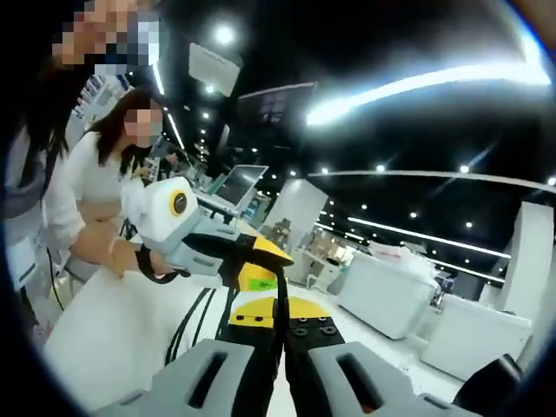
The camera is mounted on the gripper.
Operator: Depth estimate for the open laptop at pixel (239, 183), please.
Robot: 0.88 m
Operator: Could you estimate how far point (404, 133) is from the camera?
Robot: 2.16 m
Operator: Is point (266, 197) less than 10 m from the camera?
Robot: Yes
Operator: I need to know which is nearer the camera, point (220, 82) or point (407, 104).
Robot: Point (407, 104)
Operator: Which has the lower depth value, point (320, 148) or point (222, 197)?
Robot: Point (222, 197)
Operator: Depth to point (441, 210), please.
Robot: 3.04 m
